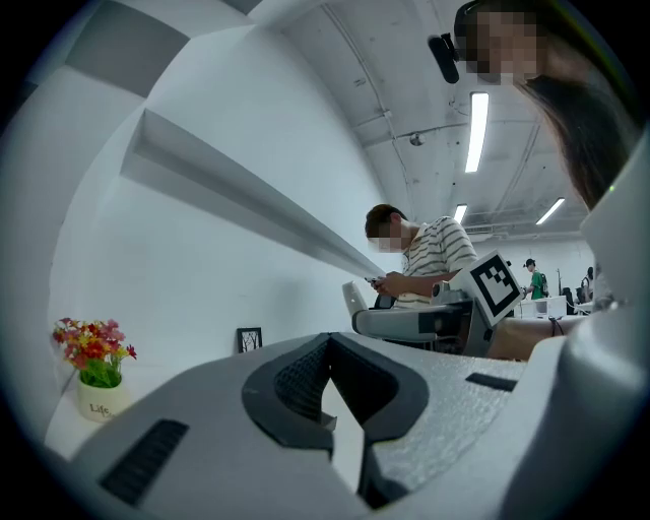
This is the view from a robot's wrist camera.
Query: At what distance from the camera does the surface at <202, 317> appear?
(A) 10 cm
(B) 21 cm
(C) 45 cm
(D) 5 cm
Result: C
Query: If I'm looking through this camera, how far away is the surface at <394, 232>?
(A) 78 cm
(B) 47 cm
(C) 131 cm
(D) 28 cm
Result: A
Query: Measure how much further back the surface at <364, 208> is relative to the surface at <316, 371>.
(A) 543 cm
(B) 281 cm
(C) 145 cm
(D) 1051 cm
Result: C
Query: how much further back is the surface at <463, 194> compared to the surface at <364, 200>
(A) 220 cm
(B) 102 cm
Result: B
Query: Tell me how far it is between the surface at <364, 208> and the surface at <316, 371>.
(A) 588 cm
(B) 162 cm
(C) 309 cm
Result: B
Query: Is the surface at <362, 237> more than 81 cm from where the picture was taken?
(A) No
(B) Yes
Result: B
